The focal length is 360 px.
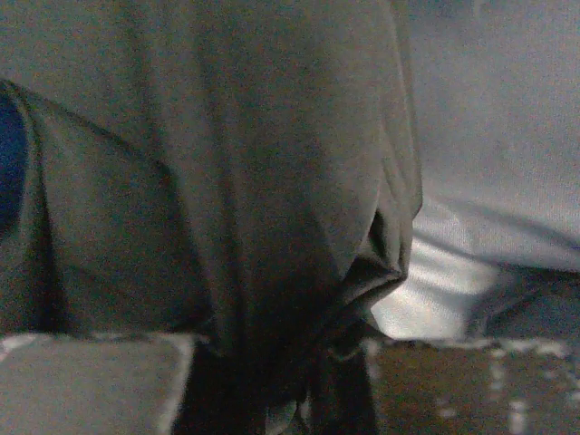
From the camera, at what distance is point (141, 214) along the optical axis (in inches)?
5.84

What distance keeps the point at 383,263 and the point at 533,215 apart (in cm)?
5.5

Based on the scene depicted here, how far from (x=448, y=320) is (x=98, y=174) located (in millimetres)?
170

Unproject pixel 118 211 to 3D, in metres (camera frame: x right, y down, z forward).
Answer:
(-0.073, -0.004, 0.148)

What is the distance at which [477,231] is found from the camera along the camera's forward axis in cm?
13.9

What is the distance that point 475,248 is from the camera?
5.75 inches

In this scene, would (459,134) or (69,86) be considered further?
(69,86)

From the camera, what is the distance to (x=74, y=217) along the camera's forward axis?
0.15 meters

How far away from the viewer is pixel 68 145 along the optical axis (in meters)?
0.15

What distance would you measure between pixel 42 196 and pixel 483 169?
0.571 ft

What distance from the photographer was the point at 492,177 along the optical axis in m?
0.12

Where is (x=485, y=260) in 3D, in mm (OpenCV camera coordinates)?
(82, 17, 149)

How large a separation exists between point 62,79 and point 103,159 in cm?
3.5

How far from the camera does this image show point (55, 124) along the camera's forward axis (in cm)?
14.7

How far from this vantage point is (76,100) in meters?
0.14

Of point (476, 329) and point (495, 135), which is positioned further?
point (476, 329)

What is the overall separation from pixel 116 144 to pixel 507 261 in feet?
0.55

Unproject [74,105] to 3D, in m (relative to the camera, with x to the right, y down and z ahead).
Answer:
(-0.090, -0.047, 0.145)

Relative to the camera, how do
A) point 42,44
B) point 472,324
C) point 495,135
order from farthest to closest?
point 472,324 > point 42,44 > point 495,135

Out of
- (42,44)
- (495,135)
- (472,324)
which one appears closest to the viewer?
(495,135)

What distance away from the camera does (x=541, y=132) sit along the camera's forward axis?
10.1 centimetres

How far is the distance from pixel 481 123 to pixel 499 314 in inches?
3.70

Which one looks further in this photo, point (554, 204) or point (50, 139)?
point (50, 139)
